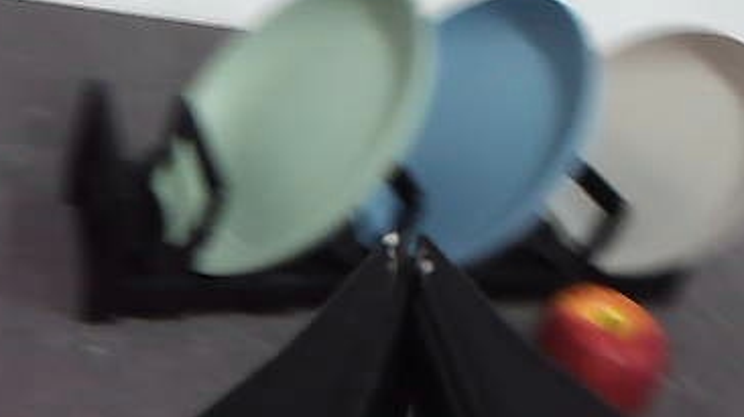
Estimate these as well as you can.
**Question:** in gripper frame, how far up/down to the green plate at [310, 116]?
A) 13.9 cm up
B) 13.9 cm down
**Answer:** B

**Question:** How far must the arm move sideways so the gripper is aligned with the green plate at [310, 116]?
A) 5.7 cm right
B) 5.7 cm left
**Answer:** B

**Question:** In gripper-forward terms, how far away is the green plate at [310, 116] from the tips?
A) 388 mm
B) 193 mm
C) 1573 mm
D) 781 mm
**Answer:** A

